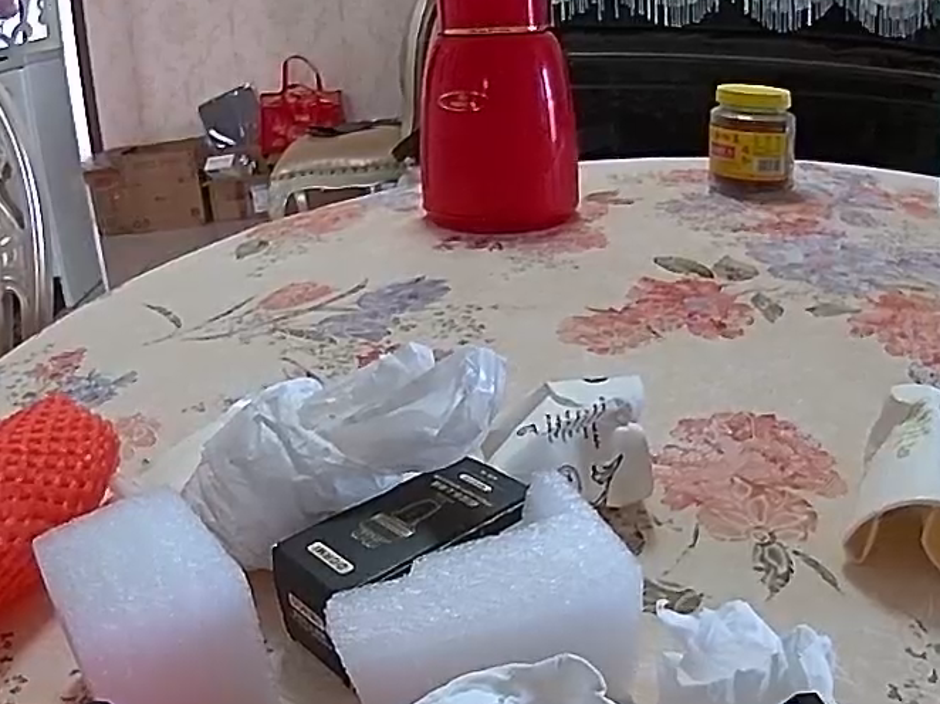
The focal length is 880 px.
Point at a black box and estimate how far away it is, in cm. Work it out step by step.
Location: (398, 523)
Opposite edges: (288, 636), (476, 459)
Size in the image = sqrt((476 - 288)^2 + (636 - 459)^2) = 258 px
Real size: about 9.1 cm
Depth = focal length * real size / size in the image = 880 * 9.1 / 258 = 31.0 cm
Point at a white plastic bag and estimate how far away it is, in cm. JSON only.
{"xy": [348, 426], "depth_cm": 29.7}
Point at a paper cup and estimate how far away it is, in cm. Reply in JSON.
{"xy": [909, 496], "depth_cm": 28.6}
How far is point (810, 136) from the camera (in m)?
2.232
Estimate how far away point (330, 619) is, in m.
0.230
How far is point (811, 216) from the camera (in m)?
0.747
